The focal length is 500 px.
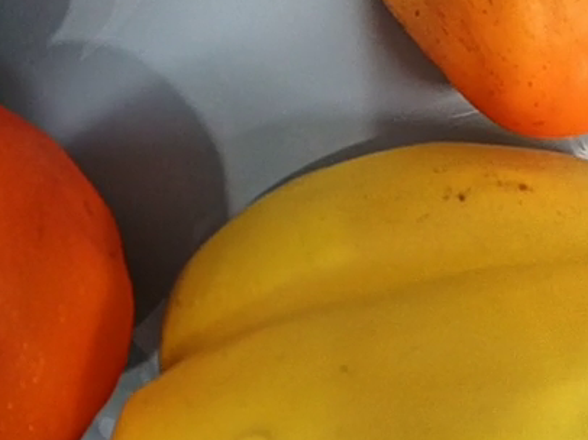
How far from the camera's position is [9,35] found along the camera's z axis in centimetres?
8.9

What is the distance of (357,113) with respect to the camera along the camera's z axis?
0.098 m

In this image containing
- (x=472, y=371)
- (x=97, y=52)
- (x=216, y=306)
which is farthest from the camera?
(x=97, y=52)

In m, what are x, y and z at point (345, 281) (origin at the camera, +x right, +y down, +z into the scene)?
(0.007, 0.008, 0.063)

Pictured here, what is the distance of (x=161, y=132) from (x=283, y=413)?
2.50 inches

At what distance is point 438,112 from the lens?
9.8 cm

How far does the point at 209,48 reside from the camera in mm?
93

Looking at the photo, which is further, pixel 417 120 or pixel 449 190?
pixel 417 120

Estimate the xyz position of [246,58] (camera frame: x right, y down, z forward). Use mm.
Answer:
(-9, -32, 94)

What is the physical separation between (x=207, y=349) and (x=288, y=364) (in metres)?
0.014

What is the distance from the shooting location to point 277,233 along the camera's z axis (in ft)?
0.238

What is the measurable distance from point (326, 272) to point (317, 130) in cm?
4.1

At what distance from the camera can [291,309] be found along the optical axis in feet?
0.210

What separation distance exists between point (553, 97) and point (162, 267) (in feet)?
0.265

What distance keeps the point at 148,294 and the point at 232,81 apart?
48 mm

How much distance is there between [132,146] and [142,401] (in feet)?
0.175

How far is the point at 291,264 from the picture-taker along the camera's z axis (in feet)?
0.224

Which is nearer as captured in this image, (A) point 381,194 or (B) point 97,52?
(A) point 381,194

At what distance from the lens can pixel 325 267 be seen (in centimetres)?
6.5

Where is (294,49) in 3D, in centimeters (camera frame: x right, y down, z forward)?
(0.1, -3.3, 9.4)

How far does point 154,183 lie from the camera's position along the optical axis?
0.098m

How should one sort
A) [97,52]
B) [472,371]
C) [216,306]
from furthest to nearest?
1. [97,52]
2. [216,306]
3. [472,371]

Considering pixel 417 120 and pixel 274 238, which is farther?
pixel 417 120
